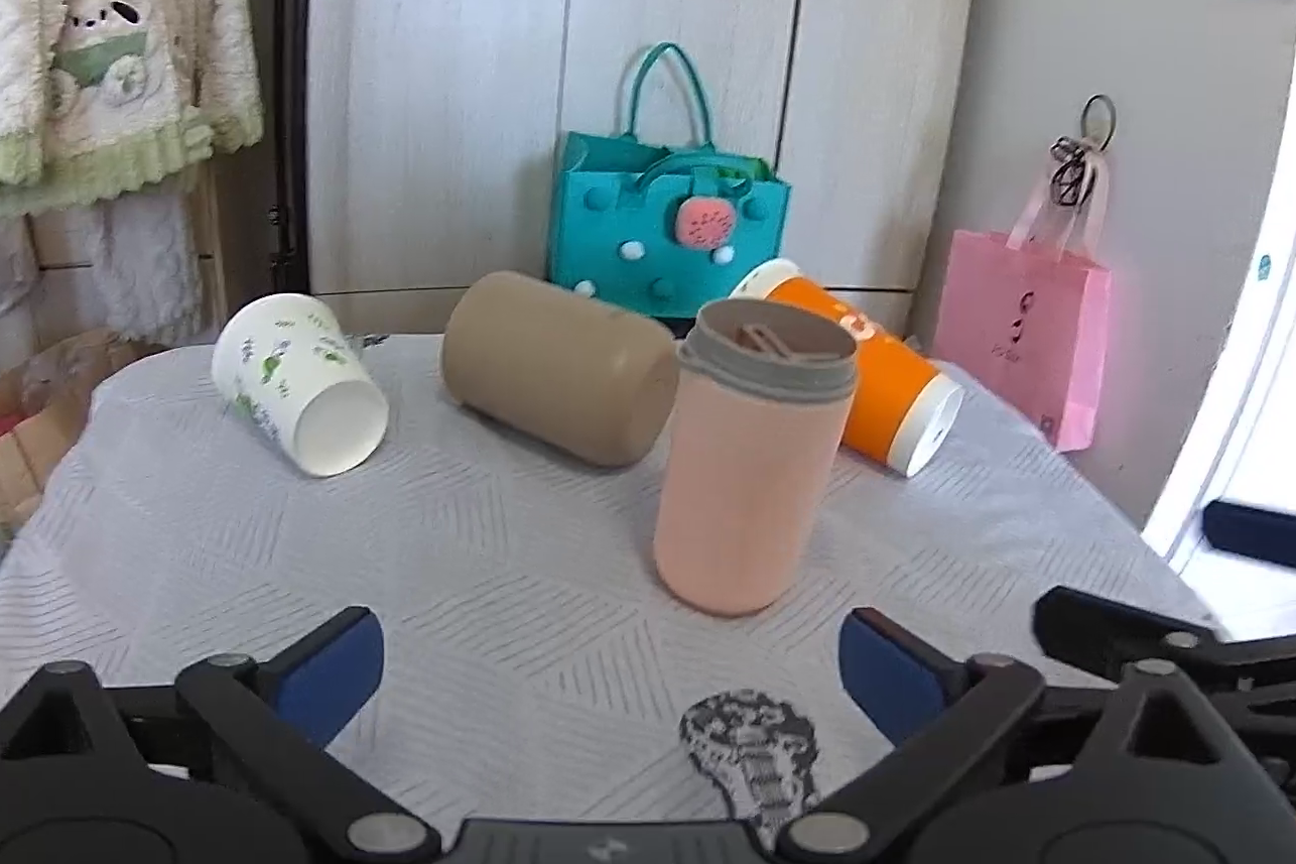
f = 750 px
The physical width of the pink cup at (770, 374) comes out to 5.7 centimeters.
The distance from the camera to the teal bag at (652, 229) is 89.3 centimeters.
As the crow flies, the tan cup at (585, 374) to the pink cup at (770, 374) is 12.6 centimeters.
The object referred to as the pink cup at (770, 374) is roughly 12.0 centimeters long.
